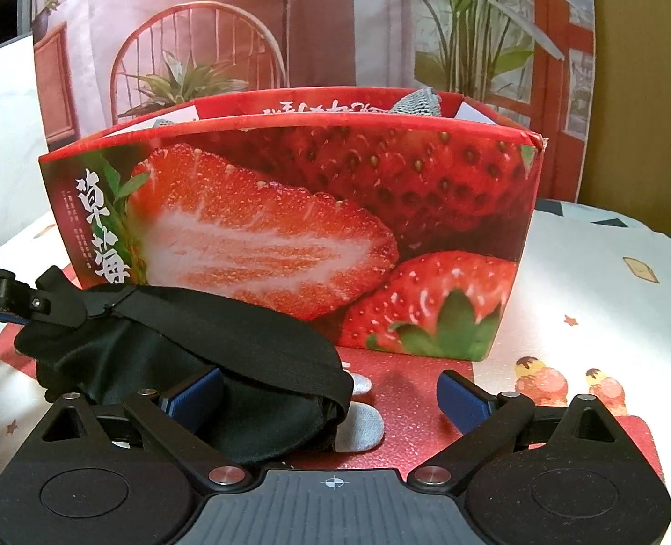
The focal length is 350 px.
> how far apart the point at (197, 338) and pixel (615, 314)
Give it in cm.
30 cm.
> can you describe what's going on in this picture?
a black two-fingered gripper is reaching over a table with a colorful printed cover, with a black fabric item by its left finger. behind that is a red box with big strawberry pictures on it. at the back there's a printed scene with a chair and some plants.
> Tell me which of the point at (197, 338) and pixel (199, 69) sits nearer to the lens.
The point at (197, 338).
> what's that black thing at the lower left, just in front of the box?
it's a black fabric item with a wide band across it, maybe a glove or a pouch.
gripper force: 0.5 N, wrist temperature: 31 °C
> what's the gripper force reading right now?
the gripper force is reading 0.5 N.
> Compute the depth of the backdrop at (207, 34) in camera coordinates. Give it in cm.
50 cm.
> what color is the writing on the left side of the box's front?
the writing there is white.
